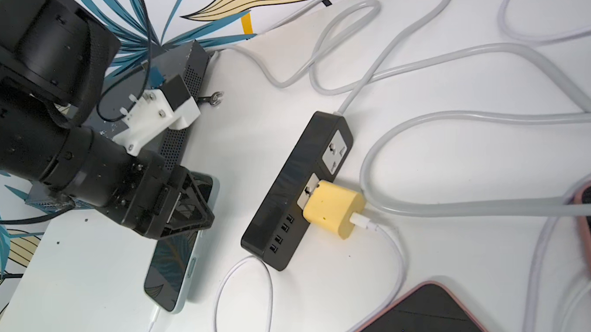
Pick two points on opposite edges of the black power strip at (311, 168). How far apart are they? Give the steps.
Actual span ≈ 15.3 cm
Edges: (260, 258), (341, 116)
Span in pixels = √((341 - 260)² + (258 - 116)²) = 163 px
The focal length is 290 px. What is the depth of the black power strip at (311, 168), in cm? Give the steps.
Depth = focal length · actual span / span in pixels = 290 · 15.3 / 163 = 27.2 cm
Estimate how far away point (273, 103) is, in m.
0.433
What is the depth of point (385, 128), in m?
0.317
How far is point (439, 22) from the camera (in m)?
0.342
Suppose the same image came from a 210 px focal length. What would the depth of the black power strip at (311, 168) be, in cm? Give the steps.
Depth = focal length · actual span / span in pixels = 210 · 15.3 / 163 = 19.7 cm
